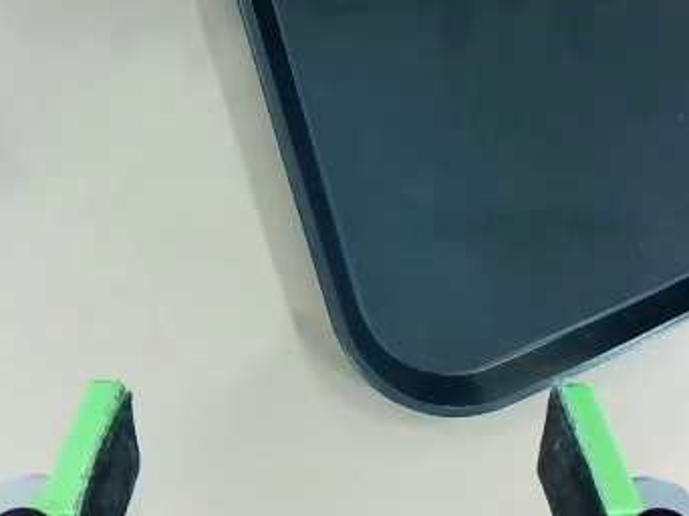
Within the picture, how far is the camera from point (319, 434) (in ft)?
0.945

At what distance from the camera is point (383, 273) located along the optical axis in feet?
0.923

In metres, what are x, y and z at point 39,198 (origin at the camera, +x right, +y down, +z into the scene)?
(-0.112, -0.020, 0.249)

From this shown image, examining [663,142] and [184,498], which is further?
[663,142]

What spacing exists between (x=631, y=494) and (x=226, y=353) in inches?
7.65

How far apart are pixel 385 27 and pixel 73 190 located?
0.133 metres

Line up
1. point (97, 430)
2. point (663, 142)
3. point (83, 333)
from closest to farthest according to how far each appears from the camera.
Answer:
point (97, 430) < point (83, 333) < point (663, 142)

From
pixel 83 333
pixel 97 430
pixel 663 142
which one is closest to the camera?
pixel 97 430

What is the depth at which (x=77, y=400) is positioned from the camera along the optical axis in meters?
0.263

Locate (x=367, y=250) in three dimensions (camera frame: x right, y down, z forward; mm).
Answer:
(9, -3, 278)

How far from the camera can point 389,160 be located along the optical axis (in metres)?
0.276

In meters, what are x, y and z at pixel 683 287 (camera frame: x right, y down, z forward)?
(0.160, 0.016, 0.317)

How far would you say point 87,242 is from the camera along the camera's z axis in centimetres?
25.6

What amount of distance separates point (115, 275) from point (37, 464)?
0.278ft

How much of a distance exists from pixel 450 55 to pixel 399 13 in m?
0.026

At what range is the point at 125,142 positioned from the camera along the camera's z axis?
0.254 m

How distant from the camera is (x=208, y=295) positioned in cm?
26.9

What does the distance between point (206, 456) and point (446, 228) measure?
5.17 inches

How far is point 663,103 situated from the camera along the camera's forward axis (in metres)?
0.304

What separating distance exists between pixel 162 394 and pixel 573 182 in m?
0.189

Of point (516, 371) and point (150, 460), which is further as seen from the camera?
point (516, 371)

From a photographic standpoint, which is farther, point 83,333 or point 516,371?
point 516,371

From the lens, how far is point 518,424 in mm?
311
